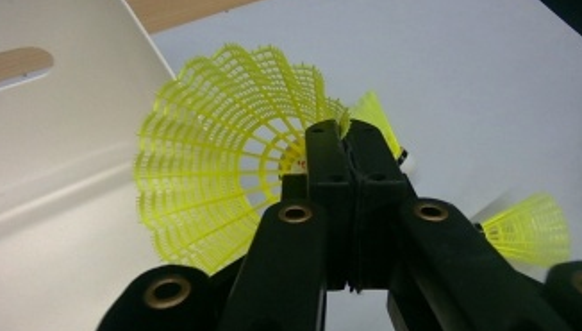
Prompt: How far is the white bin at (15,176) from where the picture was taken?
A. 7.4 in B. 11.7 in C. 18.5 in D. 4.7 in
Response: B

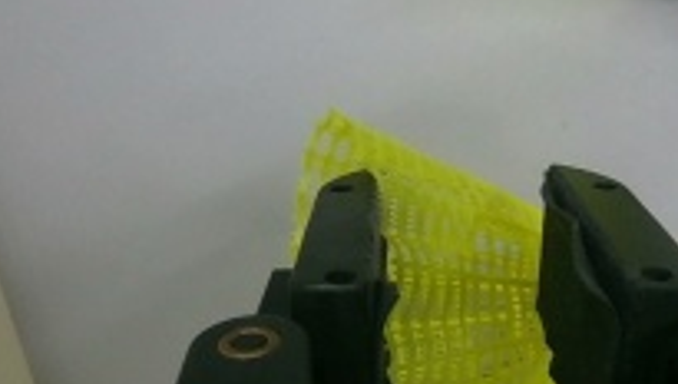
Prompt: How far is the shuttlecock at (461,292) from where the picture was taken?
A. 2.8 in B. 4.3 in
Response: B

